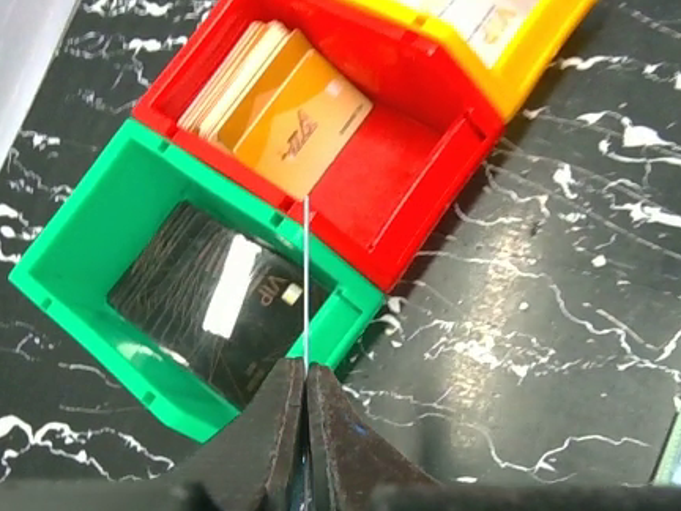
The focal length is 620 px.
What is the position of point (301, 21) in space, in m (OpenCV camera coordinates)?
(-0.024, -0.144, 0.390)

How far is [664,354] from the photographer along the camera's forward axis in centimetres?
33.0

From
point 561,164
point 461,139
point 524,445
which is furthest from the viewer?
point 561,164

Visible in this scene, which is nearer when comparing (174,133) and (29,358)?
(174,133)

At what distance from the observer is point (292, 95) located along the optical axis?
40.0 cm

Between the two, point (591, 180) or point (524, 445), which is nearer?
point (524, 445)

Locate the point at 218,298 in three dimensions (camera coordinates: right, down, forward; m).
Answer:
(-0.078, 0.028, 0.390)

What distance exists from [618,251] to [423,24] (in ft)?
0.54

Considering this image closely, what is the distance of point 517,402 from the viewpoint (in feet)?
1.11

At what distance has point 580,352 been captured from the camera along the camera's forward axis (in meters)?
0.34

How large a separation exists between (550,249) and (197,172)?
206mm

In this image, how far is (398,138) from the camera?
405mm

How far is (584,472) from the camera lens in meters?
0.32

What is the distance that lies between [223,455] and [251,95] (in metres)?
0.33

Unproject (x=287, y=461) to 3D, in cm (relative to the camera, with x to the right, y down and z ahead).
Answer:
(-0.7, 2.9, 8.4)

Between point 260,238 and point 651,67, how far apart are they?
0.26 metres

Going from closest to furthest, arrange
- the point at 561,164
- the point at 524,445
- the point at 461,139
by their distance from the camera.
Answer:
the point at 524,445, the point at 461,139, the point at 561,164

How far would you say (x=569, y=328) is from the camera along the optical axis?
34.5cm

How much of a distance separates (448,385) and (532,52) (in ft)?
0.64

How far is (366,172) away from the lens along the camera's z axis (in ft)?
1.32

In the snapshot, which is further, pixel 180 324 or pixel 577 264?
pixel 180 324

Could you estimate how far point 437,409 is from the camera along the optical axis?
34.7 cm

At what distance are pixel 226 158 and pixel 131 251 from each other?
0.12m
